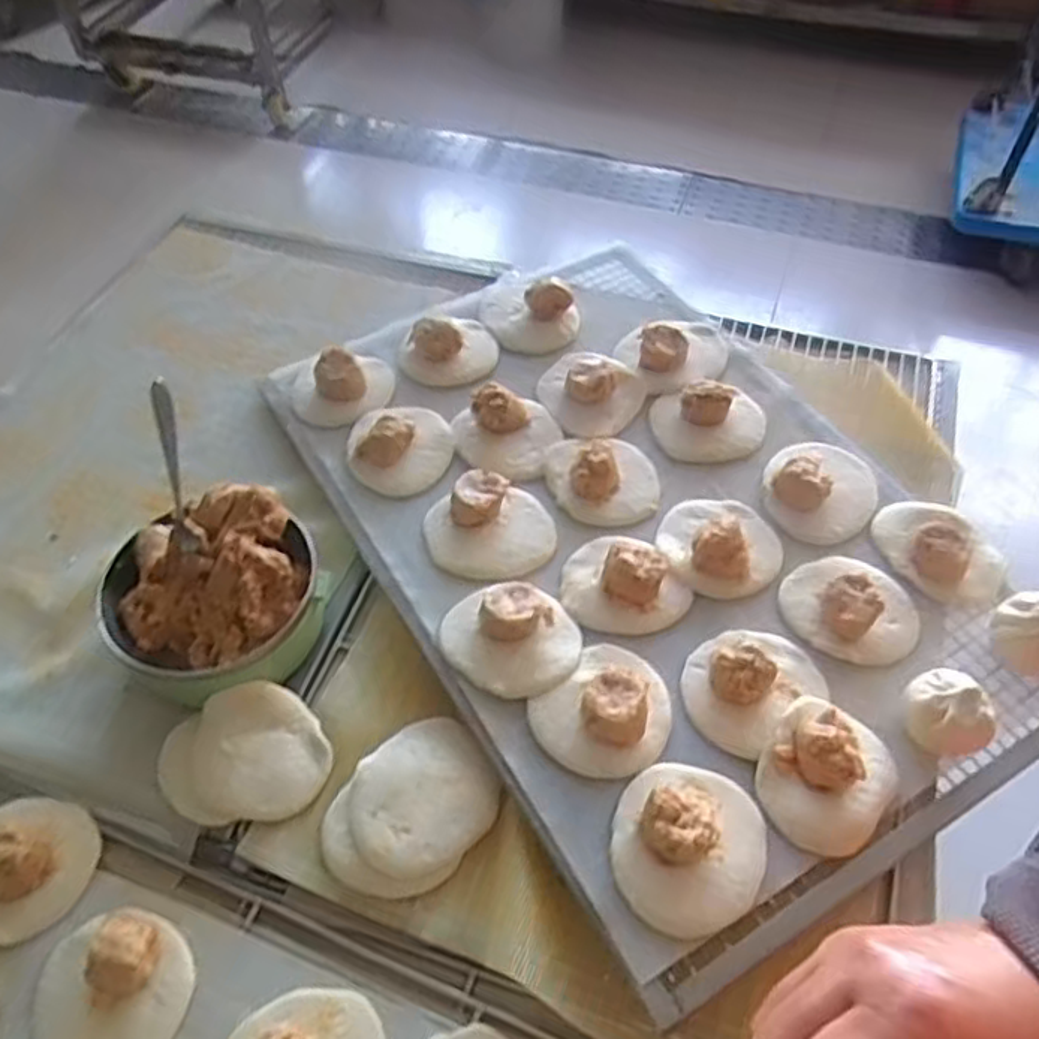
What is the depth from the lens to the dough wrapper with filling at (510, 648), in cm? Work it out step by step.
Edge pixels: (439, 641), (583, 641)
Actual size across the view ≈ 9.7 cm
Apparent size = 583 - 439 = 144 px
Focal length ≈ 880 px
Distance from the camera = focal length * actual size / apparent size = 880 * 9.7 / 144 = 59.3 cm
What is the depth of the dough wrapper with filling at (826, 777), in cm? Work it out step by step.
Edge pixels: (860, 722), (790, 843)
Actual size across the view ≈ 8.5 cm
Apparent size = sqrt((860 - 790)^2 + (843 - 722)^2) = 140 px
Distance from the camera = focal length * actual size / apparent size = 880 * 8.5 / 140 = 53.4 cm
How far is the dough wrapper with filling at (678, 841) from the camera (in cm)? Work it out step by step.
Edge pixels: (688, 765), (688, 941)
Actual size across the view ≈ 10.1 cm
Apparent size = 941 - 765 = 176 px
Distance from the camera = focal length * actual size / apparent size = 880 * 10.1 / 176 = 50.5 cm
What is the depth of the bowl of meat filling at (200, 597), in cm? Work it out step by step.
Edge pixels: (99, 596), (325, 596)
Actual size across the view ≈ 15.7 cm
Apparent size = 325 - 99 = 226 px
Distance from the camera = focal length * actual size / apparent size = 880 * 15.7 / 226 = 61.1 cm
